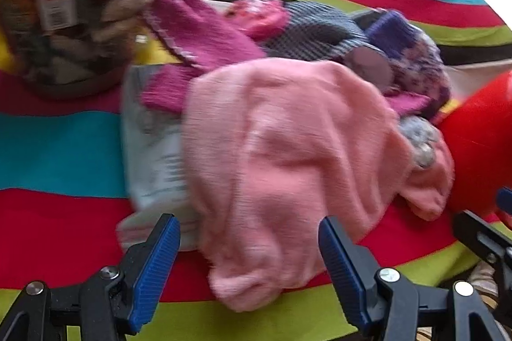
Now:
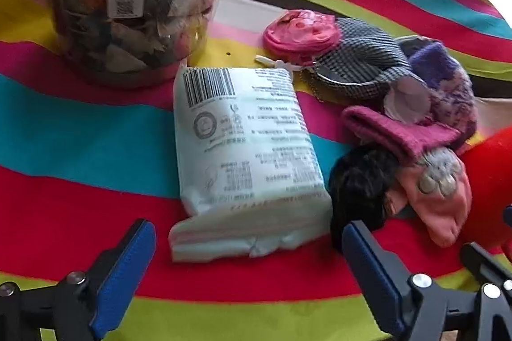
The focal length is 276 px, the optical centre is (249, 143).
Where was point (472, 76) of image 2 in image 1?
[441, 45]
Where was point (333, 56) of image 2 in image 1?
[281, 38]
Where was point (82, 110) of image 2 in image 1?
[39, 123]
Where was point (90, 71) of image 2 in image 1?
[43, 85]
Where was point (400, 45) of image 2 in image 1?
[355, 20]
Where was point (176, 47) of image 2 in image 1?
[118, 51]
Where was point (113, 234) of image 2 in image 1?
[73, 239]
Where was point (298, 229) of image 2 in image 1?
hidden
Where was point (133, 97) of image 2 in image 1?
[85, 106]
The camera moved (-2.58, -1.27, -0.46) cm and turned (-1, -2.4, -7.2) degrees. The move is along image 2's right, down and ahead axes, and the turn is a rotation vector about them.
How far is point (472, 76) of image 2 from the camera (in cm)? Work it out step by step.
Same point in image 1: (441, 45)
Lens distortion: too large to triangulate
Depth ≈ 38.8 cm
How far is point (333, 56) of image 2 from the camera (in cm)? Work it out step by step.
Same point in image 1: (281, 38)
Lens distortion: too large to triangulate
Depth ≈ 24.1 cm
